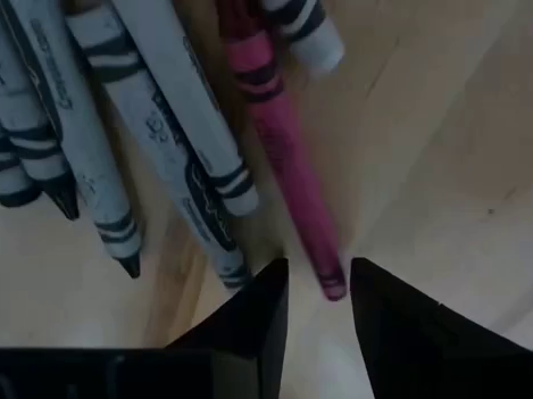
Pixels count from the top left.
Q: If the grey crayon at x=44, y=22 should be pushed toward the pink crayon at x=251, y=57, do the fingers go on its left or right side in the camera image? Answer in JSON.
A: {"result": "left"}
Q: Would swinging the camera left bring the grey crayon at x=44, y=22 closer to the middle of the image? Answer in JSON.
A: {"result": "yes"}
